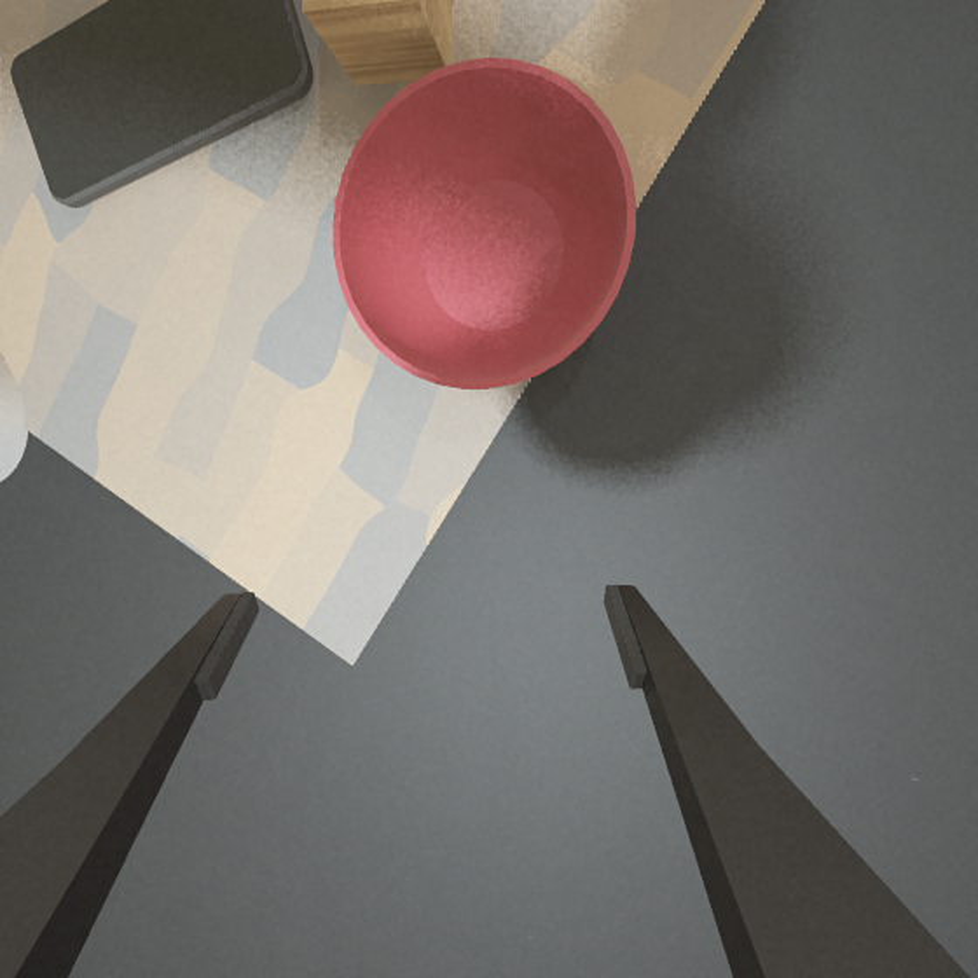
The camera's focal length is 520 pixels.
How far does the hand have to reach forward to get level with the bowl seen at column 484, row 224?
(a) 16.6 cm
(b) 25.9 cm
a

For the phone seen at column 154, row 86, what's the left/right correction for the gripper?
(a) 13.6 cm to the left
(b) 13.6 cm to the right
a

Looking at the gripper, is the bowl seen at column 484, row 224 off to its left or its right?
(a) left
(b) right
b

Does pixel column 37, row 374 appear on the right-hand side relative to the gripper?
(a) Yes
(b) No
b

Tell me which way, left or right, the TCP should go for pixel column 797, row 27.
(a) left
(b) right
b

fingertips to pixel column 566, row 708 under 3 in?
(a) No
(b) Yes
a

